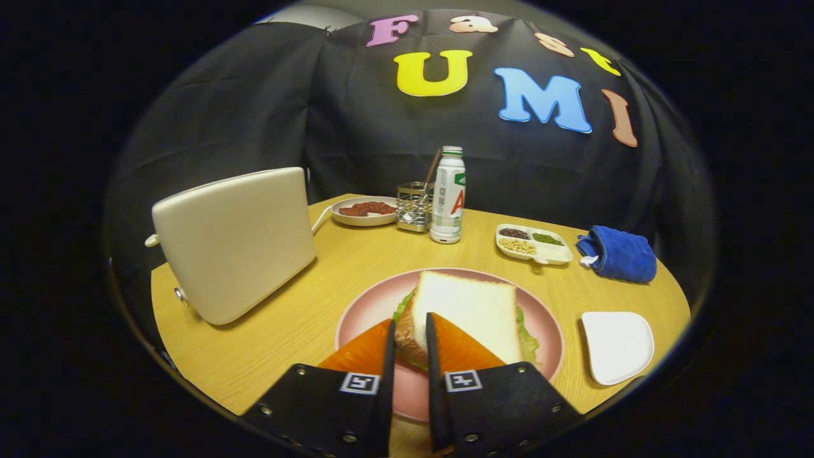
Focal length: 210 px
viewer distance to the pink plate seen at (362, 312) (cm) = 19.7
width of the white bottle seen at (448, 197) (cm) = 5.8
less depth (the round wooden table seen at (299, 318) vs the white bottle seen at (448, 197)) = round wooden table
